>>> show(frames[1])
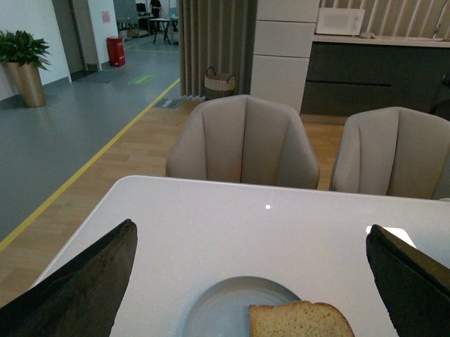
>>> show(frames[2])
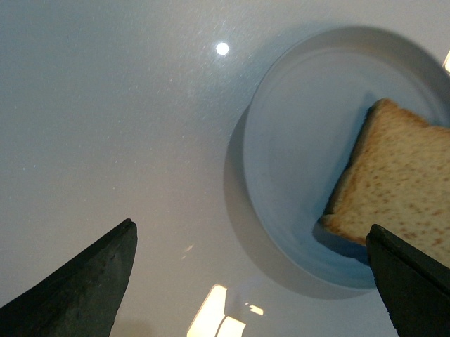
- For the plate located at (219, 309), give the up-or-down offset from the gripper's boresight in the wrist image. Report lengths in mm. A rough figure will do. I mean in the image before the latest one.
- You need 339 mm down.
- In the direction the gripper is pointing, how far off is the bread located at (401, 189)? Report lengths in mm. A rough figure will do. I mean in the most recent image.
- 88 mm ahead.
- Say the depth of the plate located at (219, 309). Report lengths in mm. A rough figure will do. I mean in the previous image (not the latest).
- 441 mm from the camera.
